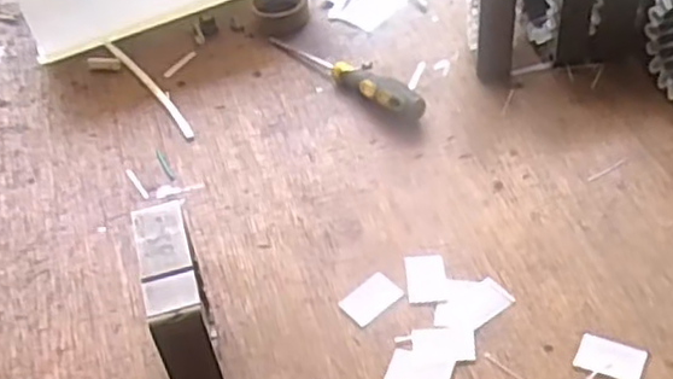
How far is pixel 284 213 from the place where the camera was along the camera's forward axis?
476mm

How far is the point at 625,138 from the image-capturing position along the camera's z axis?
497mm

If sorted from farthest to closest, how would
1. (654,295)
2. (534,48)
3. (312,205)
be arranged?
1. (534,48)
2. (312,205)
3. (654,295)

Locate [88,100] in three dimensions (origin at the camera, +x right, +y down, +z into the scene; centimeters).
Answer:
(-17.0, -6.1, 56.7)

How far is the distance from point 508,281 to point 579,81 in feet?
0.588

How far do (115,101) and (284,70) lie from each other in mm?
117

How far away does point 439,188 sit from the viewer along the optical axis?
47.9cm

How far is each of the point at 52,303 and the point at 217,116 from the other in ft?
0.547

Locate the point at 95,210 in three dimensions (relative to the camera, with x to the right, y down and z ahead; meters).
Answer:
(-0.144, 0.013, 0.491)

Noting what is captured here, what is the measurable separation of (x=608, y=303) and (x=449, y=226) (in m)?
0.095

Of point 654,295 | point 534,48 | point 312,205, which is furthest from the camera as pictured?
point 534,48

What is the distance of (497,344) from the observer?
1.309 feet

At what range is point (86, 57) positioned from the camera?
1.964 feet

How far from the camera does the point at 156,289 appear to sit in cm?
34.6

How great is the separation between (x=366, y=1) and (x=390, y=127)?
0.144 m

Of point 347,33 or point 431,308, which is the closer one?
point 431,308

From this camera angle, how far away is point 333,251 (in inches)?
17.83

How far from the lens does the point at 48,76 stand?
0.588 meters

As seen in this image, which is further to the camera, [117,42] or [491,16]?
[117,42]

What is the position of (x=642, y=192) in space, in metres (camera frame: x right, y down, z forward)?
(0.174, 0.002, 0.463)

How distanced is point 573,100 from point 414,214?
0.471 ft

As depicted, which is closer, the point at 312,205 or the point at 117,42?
the point at 312,205

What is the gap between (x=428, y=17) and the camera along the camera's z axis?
1.981 ft
